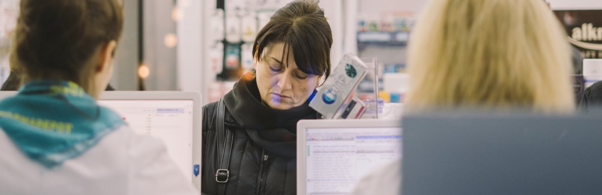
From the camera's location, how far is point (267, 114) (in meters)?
2.02

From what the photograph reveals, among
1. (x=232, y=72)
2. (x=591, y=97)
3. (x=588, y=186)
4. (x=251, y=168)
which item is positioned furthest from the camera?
(x=232, y=72)

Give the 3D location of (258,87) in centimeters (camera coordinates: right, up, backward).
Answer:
(-14, 3, -216)

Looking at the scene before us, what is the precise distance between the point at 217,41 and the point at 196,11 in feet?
1.05

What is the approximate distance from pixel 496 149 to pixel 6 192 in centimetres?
81

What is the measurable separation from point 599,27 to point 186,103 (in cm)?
233

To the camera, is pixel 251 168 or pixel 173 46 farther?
pixel 173 46

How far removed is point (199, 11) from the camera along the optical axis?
17.5 feet

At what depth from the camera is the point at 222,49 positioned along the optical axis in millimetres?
5299

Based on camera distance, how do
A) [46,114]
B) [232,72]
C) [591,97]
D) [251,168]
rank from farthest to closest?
[232,72]
[591,97]
[251,168]
[46,114]

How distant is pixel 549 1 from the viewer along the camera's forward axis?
4.64 meters

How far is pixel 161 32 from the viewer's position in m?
5.56

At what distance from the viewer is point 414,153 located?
909mm

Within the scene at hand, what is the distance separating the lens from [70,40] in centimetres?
115

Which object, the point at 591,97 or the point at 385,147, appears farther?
the point at 591,97

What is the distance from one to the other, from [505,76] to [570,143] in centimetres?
16

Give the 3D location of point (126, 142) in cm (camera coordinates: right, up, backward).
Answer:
(-32, -8, -118)

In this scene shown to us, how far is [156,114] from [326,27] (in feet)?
2.15

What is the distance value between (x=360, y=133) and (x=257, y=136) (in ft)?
1.55

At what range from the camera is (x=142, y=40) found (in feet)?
18.5

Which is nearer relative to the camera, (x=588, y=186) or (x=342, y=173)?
(x=588, y=186)

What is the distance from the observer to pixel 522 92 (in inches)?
41.8

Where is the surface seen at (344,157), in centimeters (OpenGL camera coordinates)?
(11, -15, -164)
